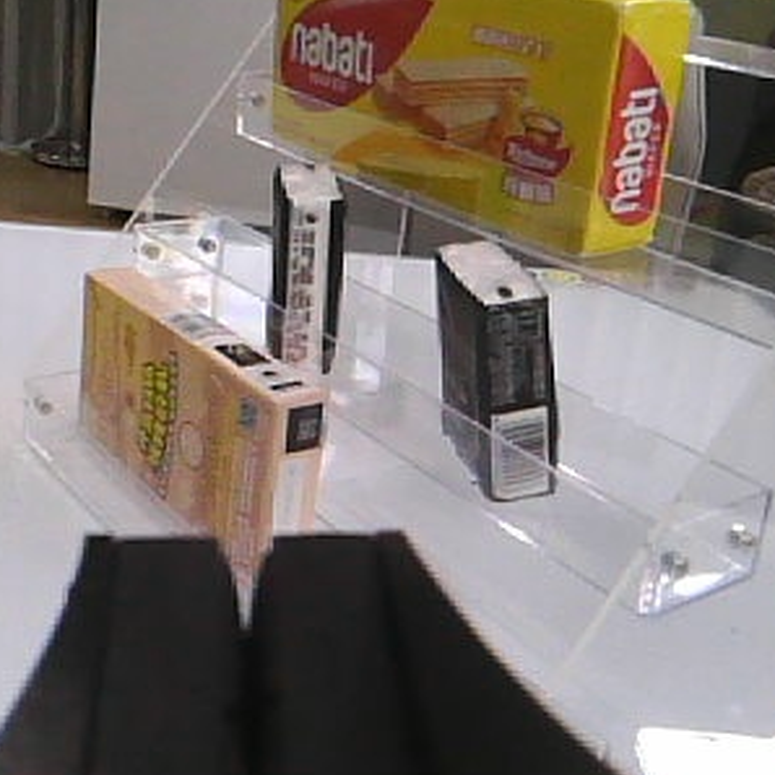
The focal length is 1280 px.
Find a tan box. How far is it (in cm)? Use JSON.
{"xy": [180, 420], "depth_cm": 51.3}
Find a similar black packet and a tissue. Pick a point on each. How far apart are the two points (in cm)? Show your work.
Similar black packet: pixel (305, 269), depth: about 49.8 cm
Tissue: pixel (492, 362), depth: about 40.3 cm
Gap across the image: about 6.1 cm
Depth gap = 49.8 - 40.3 = 9.5 cm
Distance = sqrt(gap across the image^2 + depth gap^2) = sqrt(6.1^2 + 9.5^2) = 11.3 cm
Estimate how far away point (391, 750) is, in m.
0.086
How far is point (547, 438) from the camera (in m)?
0.417
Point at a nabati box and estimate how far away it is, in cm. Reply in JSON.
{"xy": [479, 81], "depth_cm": 47.8}
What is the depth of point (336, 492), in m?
0.524
